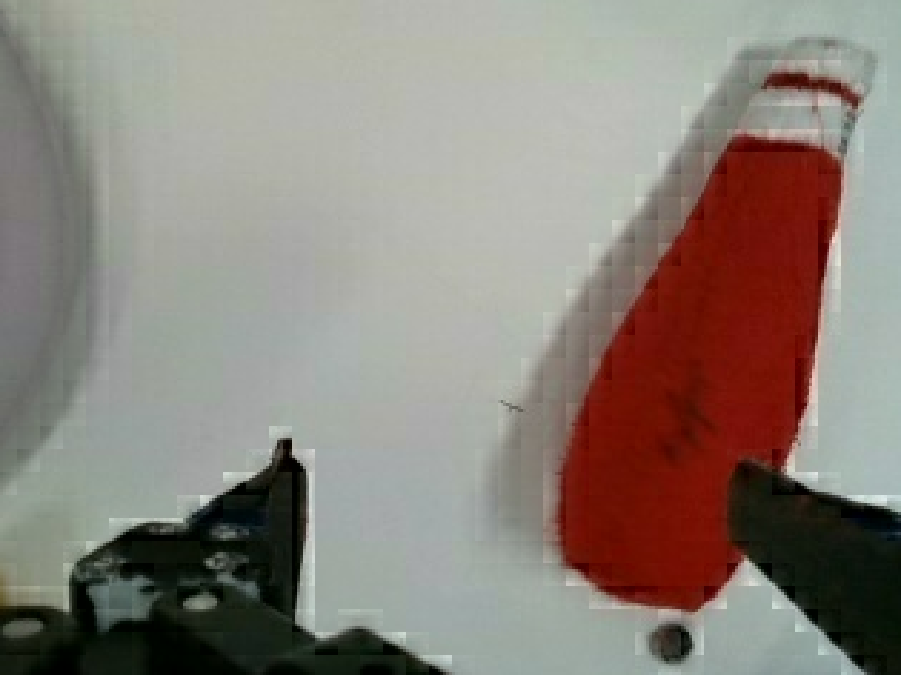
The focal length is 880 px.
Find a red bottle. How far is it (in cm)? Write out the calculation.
Position in the image: (707, 378)
Opposite edges: (610, 593), (858, 47)
Apparent span = sqrt((858 - 610)**2 + (593 - 47)**2) = 600 px
Actual span ~ 18.0 cm
Distance = focal length * actual span / apparent span = 880 * 18.0 / 600 = 26.4 cm
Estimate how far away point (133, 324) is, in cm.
28.4
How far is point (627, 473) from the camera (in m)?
0.265
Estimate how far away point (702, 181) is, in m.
0.272
